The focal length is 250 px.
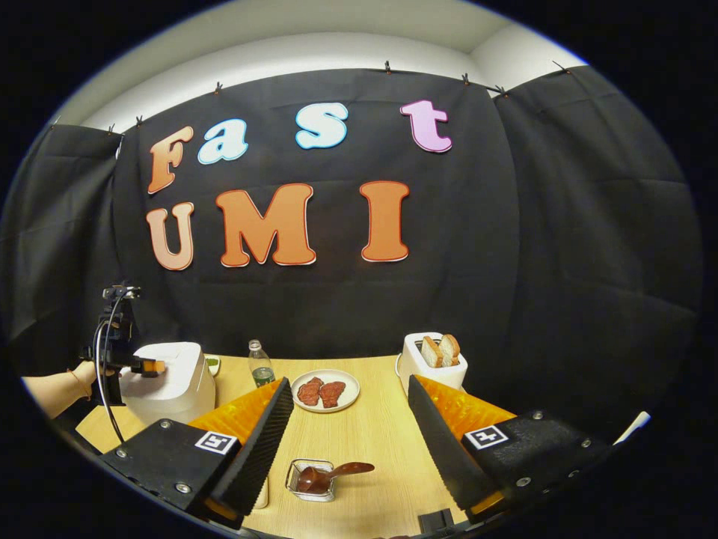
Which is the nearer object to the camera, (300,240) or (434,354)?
(434,354)

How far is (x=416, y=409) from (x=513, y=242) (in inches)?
37.25

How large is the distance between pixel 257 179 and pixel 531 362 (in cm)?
127.5

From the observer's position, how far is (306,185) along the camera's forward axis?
0.749 metres

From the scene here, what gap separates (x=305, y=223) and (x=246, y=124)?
1.783ft

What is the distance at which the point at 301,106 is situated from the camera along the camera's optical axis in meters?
0.691

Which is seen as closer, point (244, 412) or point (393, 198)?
point (244, 412)

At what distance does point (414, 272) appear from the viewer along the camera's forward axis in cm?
82.8

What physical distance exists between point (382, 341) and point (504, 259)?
2.024ft

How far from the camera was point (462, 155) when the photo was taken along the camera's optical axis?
75.3cm

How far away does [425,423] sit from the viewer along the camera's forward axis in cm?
10.0

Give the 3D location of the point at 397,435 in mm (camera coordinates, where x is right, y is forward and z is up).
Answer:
(96, 413, -426)

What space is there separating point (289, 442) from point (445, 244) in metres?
0.837

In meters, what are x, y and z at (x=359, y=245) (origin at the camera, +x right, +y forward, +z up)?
(0.002, 0.802, 0.091)

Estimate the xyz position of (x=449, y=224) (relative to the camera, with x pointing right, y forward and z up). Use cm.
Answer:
(32.6, 80.0, 18.5)

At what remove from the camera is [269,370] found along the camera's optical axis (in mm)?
533

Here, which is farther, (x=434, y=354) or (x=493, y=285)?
(x=493, y=285)

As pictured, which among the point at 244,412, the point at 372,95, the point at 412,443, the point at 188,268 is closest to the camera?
the point at 244,412

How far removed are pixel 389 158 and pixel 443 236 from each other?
14.51 inches

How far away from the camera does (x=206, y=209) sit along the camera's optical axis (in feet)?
2.446

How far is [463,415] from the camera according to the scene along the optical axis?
0.089m

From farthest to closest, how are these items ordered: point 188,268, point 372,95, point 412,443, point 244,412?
point 188,268 → point 372,95 → point 412,443 → point 244,412

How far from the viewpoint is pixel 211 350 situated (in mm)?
863
